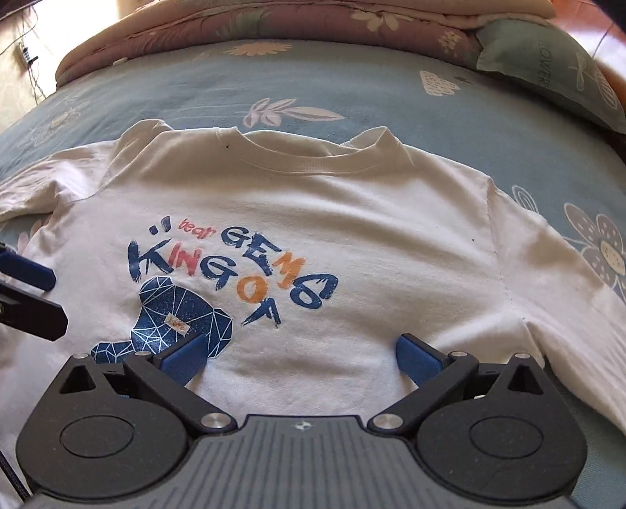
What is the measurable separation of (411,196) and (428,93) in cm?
25.9

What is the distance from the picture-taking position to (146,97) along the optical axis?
0.38 metres

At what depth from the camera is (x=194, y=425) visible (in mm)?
56

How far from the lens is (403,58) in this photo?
0.47m

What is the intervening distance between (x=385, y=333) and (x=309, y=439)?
0.335ft

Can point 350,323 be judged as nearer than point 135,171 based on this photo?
Yes

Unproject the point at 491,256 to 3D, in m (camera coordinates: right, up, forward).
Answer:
(0.128, 0.008, 0.168)

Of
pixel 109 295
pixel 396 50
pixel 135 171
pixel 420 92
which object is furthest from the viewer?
pixel 396 50

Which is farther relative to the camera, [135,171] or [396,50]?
[396,50]

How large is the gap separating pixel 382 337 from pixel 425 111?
0.30 m

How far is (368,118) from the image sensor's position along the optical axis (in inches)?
11.16

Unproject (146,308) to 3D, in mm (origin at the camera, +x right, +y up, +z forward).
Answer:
(-95, -24, 160)

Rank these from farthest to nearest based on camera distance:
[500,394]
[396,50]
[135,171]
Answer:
[396,50] → [135,171] → [500,394]

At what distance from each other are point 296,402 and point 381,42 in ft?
2.45

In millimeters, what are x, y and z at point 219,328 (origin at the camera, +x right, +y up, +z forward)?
(-45, -32, 151)

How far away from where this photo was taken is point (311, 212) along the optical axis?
0.20 metres

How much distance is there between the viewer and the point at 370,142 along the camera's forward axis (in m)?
0.24

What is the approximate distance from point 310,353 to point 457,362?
0.254 feet

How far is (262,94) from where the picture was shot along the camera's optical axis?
13.25 inches

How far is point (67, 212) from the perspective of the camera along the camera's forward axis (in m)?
0.21

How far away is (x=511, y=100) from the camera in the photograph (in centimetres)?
37.1

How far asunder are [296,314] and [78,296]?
0.16 metres

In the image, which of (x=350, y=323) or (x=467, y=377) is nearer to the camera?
(x=467, y=377)
